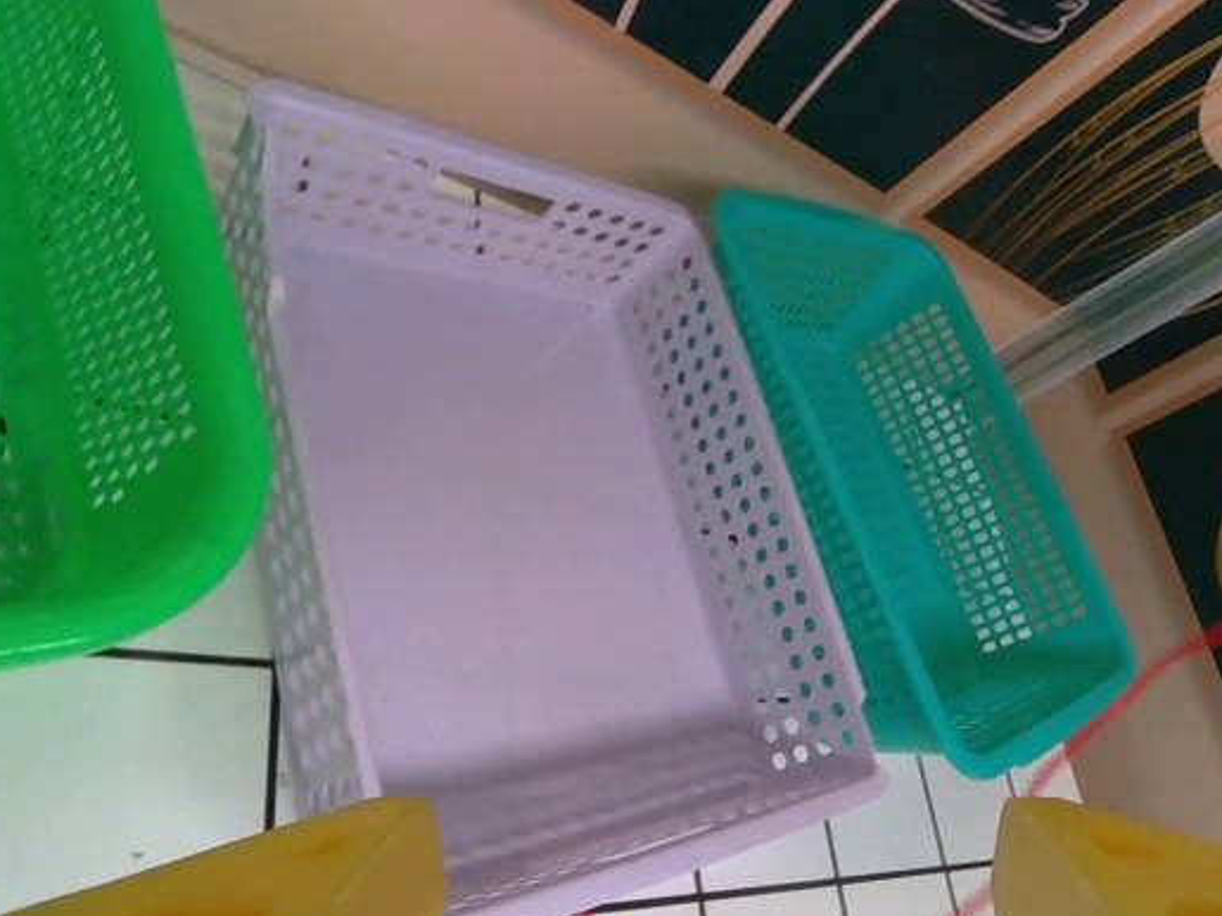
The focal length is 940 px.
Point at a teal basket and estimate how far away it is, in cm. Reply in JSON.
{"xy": [990, 646], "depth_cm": 68.1}
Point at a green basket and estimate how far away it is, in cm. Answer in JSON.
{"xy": [110, 456], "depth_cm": 32.0}
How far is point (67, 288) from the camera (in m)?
0.34
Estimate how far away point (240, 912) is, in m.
0.07
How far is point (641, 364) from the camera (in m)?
0.57
